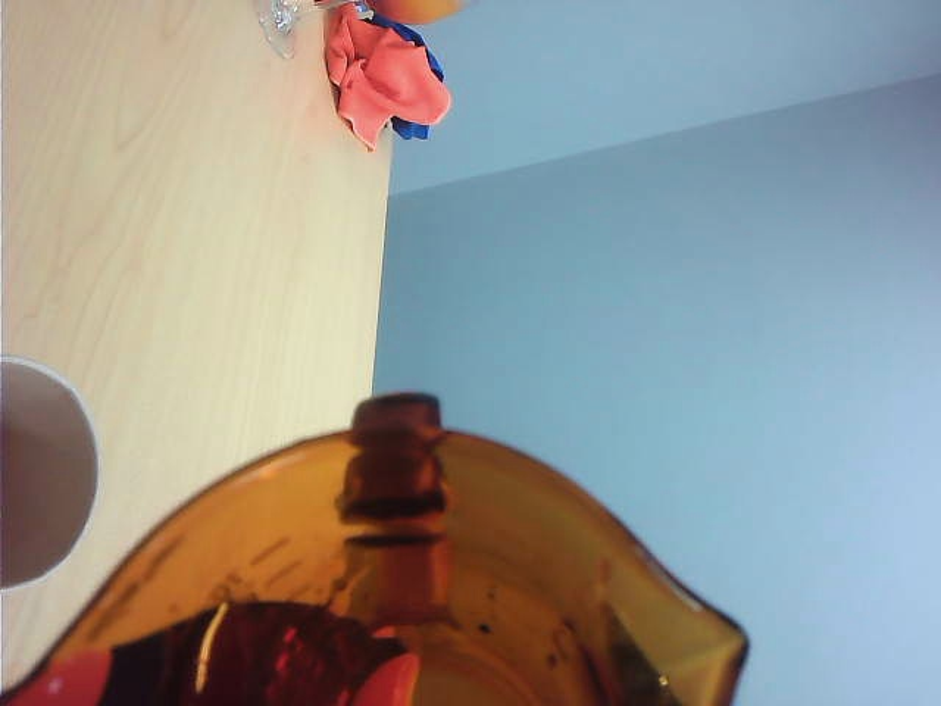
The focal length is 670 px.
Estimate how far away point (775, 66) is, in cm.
212.7
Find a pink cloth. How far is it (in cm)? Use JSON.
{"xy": [384, 77], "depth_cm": 78.8}
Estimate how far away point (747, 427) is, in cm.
174.0
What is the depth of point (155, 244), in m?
0.439
